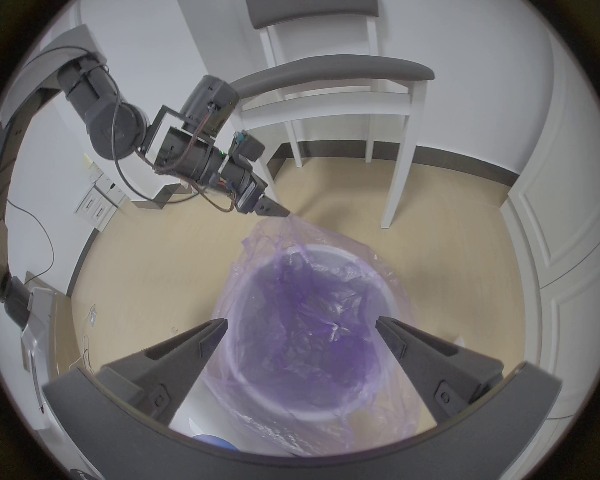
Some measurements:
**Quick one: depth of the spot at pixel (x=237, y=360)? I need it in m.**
0.173m

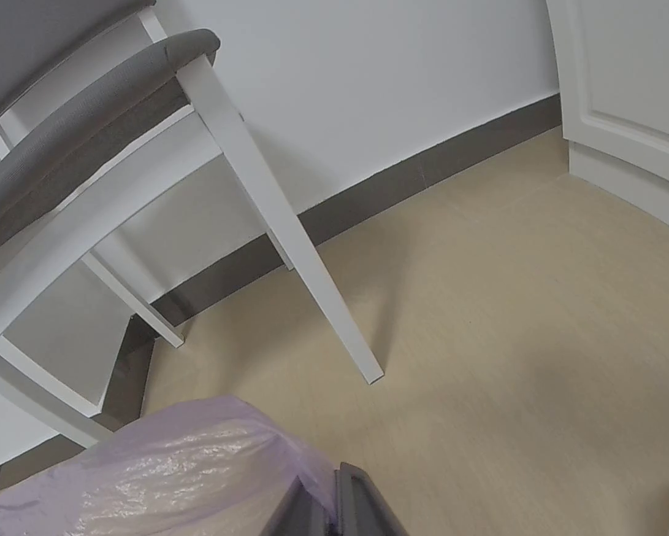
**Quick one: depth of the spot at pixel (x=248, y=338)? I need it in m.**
0.610m

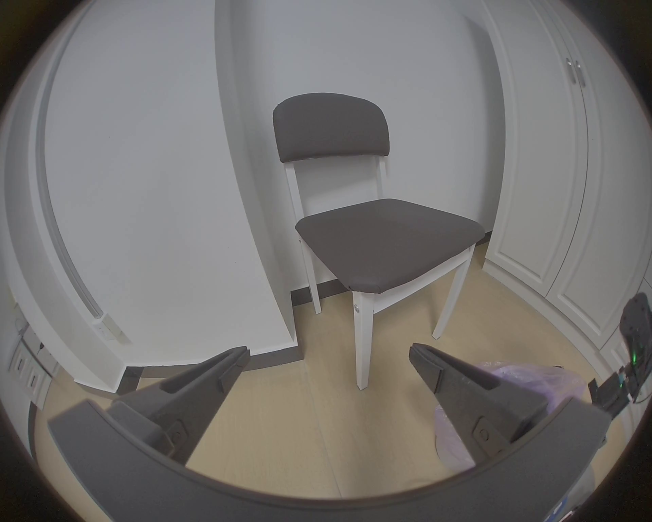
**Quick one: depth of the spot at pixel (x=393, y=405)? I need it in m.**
0.402m

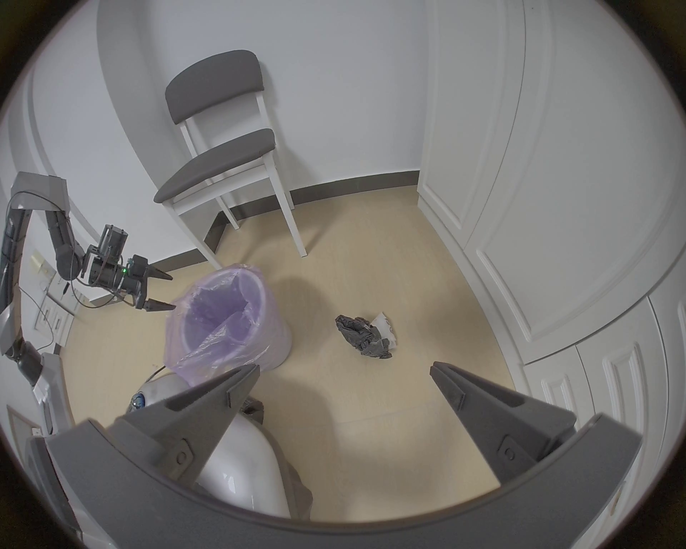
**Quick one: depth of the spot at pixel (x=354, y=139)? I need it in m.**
0.759m

